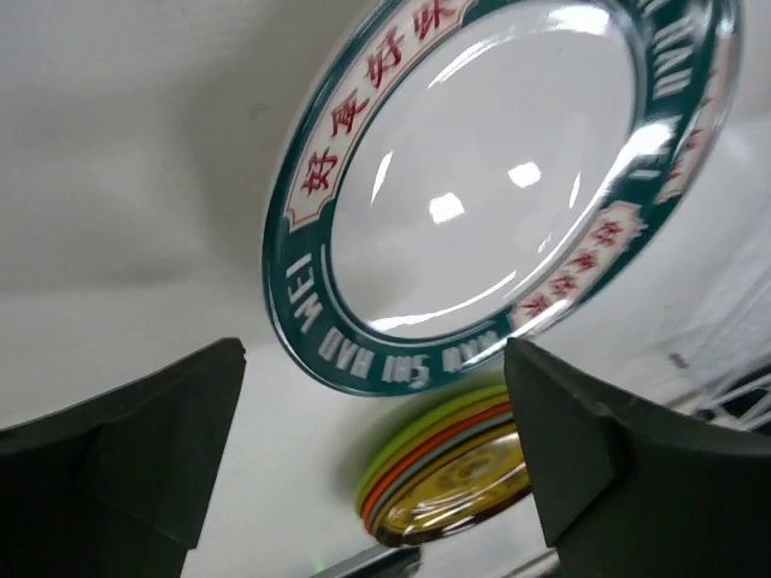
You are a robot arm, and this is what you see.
tool tip to the edge-on plate at (683, 39) along axis = 99 mm
TCP lateral offset to the edge-on plate at (683, 39) = 114 mm right
